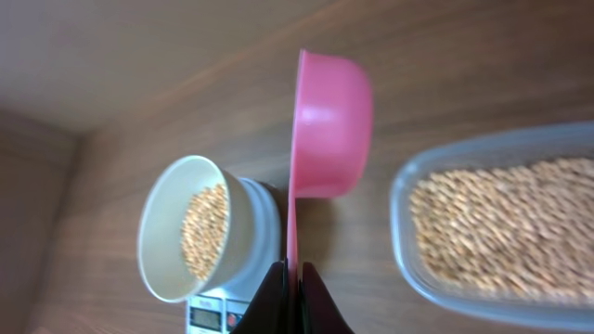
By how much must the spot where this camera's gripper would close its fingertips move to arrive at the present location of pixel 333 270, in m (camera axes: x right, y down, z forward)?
(0.044, 0.080, 0.237)

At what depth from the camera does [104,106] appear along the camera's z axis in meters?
0.784

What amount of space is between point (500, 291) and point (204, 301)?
0.344m

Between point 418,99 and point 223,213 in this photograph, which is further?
point 223,213

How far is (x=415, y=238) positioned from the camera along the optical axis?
23.8 centimetres

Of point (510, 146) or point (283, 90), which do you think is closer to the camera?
point (510, 146)

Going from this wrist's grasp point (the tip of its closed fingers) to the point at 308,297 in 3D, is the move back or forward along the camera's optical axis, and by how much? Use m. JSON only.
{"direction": "back", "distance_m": 0.026}

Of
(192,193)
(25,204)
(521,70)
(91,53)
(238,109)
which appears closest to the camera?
(521,70)

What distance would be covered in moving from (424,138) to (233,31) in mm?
375

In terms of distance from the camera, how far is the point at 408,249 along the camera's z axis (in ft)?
0.754

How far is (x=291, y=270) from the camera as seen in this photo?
87 mm

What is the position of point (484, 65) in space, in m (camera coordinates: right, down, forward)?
(0.191, -0.101, 0.298)

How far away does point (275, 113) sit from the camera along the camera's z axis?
457 mm

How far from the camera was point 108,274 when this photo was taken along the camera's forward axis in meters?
0.619

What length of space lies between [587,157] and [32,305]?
3.792 feet

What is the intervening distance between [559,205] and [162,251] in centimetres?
41.4

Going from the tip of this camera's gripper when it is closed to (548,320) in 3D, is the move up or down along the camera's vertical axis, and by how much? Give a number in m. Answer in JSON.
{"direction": "down", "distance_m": 0.054}

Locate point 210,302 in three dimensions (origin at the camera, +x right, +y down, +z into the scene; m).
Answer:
(-0.111, 0.182, 0.398)

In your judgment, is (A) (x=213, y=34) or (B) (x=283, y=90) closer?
(B) (x=283, y=90)

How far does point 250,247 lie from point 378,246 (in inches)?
5.61

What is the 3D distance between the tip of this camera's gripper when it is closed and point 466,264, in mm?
190

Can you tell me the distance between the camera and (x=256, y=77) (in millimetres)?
508

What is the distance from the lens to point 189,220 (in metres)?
0.405

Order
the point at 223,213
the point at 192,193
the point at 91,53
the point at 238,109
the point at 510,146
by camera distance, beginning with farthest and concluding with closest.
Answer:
the point at 91,53, the point at 238,109, the point at 192,193, the point at 223,213, the point at 510,146

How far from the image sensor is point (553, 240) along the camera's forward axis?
0.669ft

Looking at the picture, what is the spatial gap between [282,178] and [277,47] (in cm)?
23.0

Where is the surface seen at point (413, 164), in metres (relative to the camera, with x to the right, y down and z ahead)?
(0.095, -0.001, 0.239)
